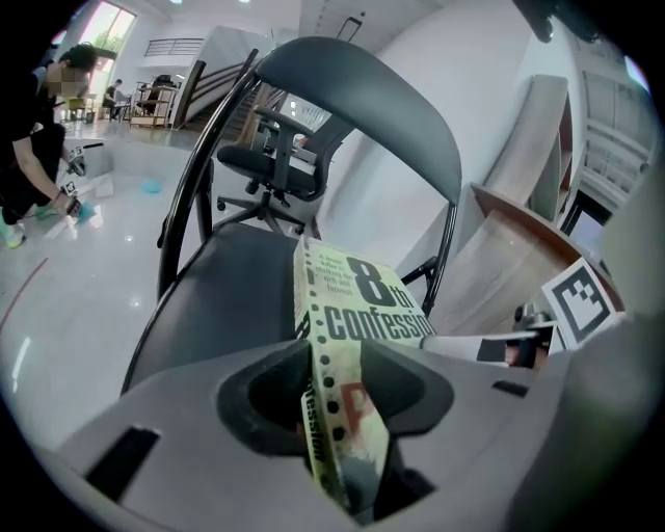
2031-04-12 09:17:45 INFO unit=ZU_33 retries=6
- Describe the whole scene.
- A gripper holds a pale yellow-green book over a black chair in a bright indoor space with white walls. Behind it are a wheeled chair and what look like stairs, and a person in dark clothes is bending down on the left. A wooden surface and a black-and-white square marker are on the right.
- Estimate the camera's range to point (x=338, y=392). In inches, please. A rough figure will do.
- 3 inches
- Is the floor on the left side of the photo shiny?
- Yes, it is.
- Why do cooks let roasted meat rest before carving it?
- Resting helps the meat keep more of its juices when it is cut.
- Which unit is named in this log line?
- ZU_33
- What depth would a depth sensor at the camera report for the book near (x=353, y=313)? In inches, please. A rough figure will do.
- 5 inches
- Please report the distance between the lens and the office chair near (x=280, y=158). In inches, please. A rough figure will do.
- 21 inches
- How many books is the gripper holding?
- The gripper is holding one book.
